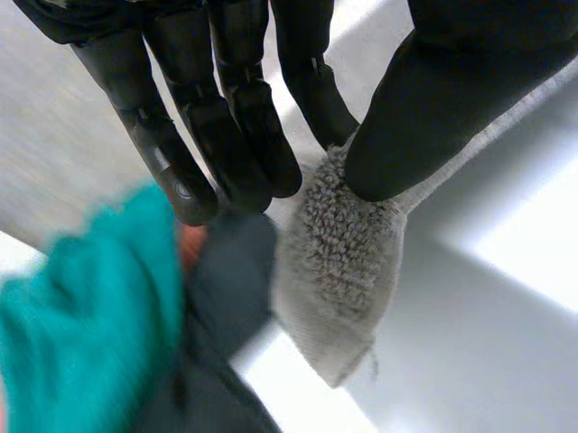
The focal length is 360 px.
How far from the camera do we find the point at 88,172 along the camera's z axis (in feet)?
1.888

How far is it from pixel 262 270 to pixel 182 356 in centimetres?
8.6

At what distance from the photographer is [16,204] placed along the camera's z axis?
21.71 inches

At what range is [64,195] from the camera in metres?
0.573

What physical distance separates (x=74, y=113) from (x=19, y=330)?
38.3 centimetres

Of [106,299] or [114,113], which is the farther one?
[114,113]

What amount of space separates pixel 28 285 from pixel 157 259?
11.6cm

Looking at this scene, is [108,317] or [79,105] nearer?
[108,317]

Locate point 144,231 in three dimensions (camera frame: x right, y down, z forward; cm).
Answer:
(-12.9, 1.1, 31.2)

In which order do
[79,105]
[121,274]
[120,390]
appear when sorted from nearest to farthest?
[120,390], [121,274], [79,105]

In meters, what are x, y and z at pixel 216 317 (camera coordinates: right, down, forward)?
(-0.056, 0.075, 0.272)

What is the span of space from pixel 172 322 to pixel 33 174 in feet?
1.455

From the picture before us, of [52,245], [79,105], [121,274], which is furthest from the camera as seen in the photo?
[79,105]

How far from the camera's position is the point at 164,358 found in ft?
0.819

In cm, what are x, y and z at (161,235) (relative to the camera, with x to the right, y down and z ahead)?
(-11.3, 1.4, 31.2)

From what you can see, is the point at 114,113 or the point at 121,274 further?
the point at 114,113

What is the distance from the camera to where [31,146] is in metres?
0.533

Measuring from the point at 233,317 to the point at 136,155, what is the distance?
1.424 ft

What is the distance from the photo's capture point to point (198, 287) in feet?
0.972

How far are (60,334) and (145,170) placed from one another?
1.286 ft

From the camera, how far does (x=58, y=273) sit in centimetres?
30.2

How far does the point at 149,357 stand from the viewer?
0.777 feet

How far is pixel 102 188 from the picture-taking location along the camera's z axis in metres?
0.591
